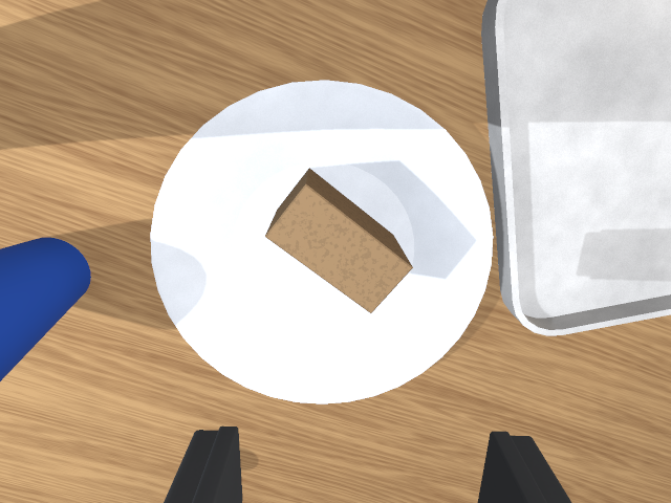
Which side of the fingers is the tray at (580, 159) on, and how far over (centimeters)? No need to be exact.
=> Maybe 16 centimeters right.
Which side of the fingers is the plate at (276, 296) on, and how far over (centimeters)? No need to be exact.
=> Maybe 5 centimeters left.
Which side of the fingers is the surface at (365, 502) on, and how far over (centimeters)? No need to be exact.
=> Maybe 2 centimeters right.
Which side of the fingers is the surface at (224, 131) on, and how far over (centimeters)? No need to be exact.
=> Maybe 7 centimeters left.
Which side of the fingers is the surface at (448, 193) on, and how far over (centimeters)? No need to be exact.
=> Maybe 7 centimeters right.
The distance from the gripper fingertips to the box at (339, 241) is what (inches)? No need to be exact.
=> roughly 5 inches
